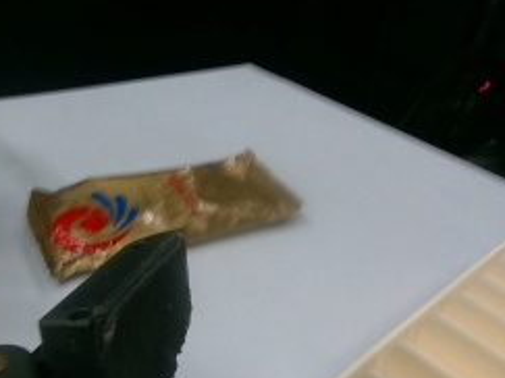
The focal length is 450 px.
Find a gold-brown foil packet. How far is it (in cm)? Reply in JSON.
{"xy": [223, 198], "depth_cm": 36.0}
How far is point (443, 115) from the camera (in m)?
1.867
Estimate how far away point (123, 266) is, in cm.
8.0
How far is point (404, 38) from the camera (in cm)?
180.3
